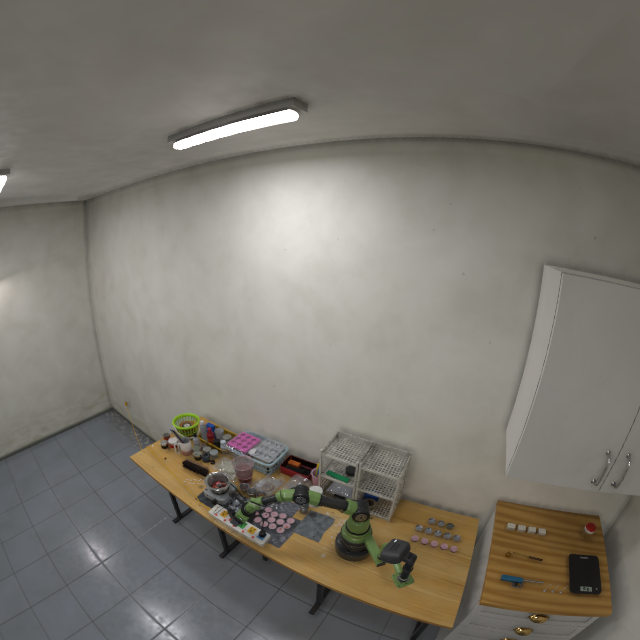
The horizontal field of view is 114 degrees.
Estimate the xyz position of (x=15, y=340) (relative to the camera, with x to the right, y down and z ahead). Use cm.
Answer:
(-302.4, 20.4, 217.6)

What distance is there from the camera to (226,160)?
160.3 cm

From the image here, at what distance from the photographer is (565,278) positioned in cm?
71.7

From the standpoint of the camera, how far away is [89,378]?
302.1cm

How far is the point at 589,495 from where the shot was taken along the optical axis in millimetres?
1012

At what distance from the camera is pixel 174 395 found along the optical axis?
239.7cm

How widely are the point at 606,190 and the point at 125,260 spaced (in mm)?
3142

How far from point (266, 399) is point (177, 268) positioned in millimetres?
1050

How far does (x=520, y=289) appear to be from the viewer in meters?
1.07

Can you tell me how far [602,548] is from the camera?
0.79 m

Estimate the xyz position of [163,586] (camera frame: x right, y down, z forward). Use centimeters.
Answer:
(-101.8, 173.4, 140.8)

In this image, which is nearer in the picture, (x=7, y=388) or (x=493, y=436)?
(x=493, y=436)

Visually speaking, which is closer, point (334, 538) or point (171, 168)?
point (334, 538)

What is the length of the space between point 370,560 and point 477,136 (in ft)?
5.93

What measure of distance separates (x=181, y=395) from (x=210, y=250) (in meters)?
1.22

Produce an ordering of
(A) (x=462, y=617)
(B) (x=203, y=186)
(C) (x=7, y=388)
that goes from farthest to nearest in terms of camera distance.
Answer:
1. (C) (x=7, y=388)
2. (B) (x=203, y=186)
3. (A) (x=462, y=617)

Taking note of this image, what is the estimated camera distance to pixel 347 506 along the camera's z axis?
1119 millimetres

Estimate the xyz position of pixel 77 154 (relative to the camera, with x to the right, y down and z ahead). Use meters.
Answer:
(-1.135, -0.775, 1.064)

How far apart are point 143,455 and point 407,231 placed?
197.2 cm

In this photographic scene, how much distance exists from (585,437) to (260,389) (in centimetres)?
164.9

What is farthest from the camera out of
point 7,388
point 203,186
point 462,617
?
point 7,388

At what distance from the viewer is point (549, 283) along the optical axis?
881 millimetres

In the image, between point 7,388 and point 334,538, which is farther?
point 7,388
